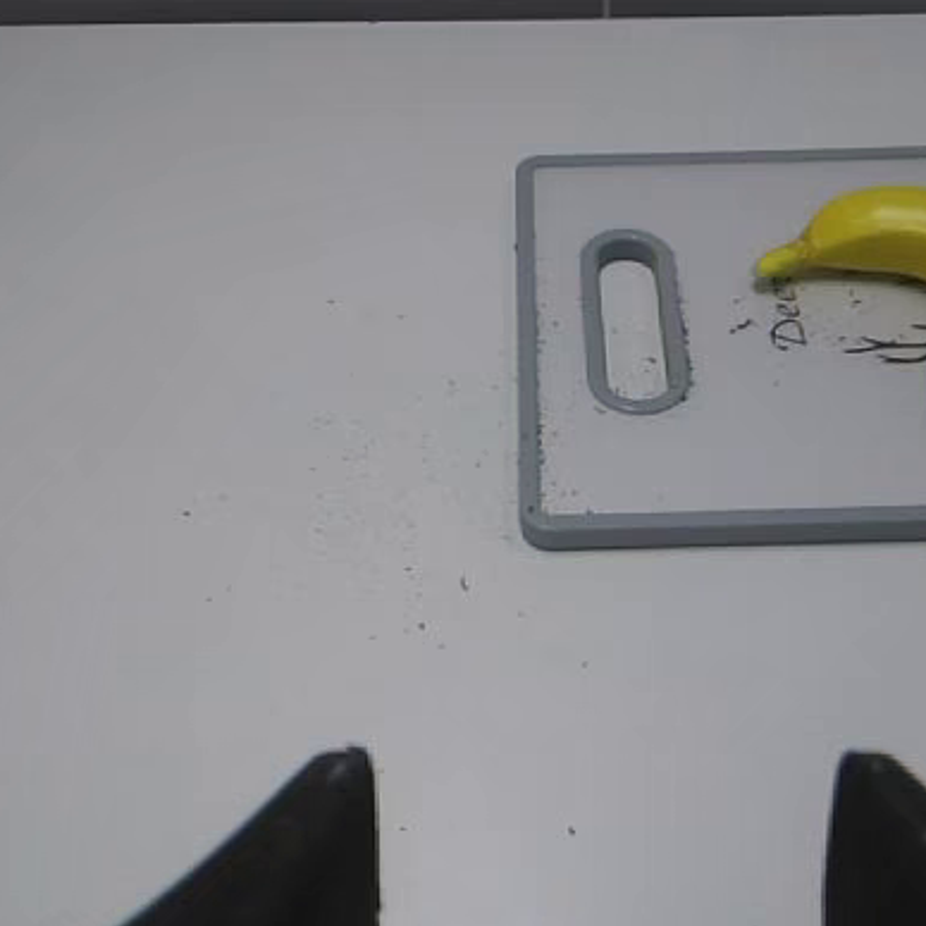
Distance from the end of the fingers to the board at [886, 528], please.
Answer:
31.1 cm
